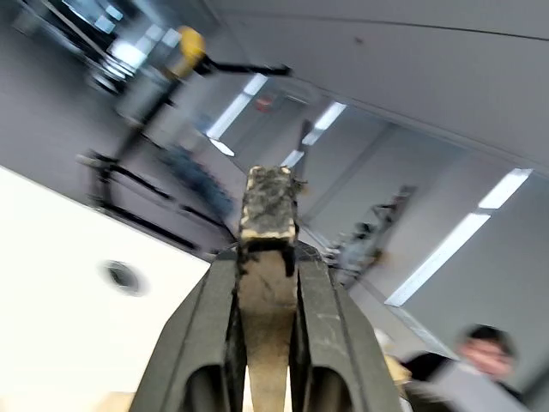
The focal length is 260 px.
[request] farther from camera: the spot at pixel (123,234) or the spot at pixel (105,306)?
[reply] The spot at pixel (123,234)
[request] In terms of distance to the camera, which is greater: the spot at pixel (17,213) or the spot at pixel (263,346)?
[reply] The spot at pixel (17,213)
[request] How far is the spot at pixel (268,180) from where the picture was taken? Answer in m.
[reply] 0.070 metres
[request] Of the two, the spot at pixel (228,396) and the spot at pixel (98,280), which one is farther back?
[reply] The spot at pixel (98,280)
[request] What's the as-the-crow-flies distance from the spot at pixel (228,396) to the spot at pixel (268,180)? Answer in m.
[reply] 0.053 metres
